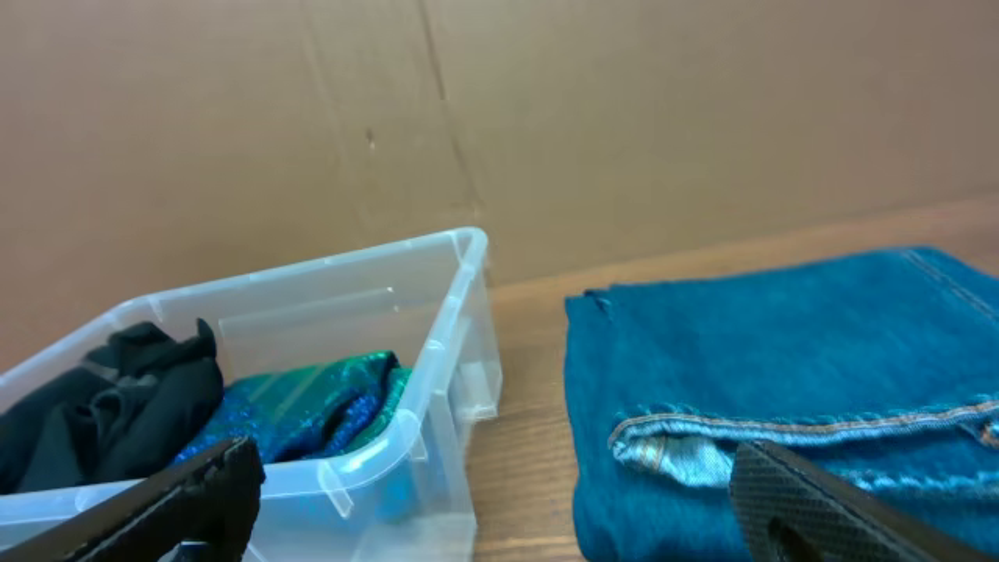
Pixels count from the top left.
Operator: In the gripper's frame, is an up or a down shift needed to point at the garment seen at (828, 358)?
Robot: down
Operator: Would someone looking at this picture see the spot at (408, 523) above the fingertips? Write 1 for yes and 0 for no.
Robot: 0
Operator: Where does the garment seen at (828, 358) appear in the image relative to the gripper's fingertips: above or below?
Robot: above
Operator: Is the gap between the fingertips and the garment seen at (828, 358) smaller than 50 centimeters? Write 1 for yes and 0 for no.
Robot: 1
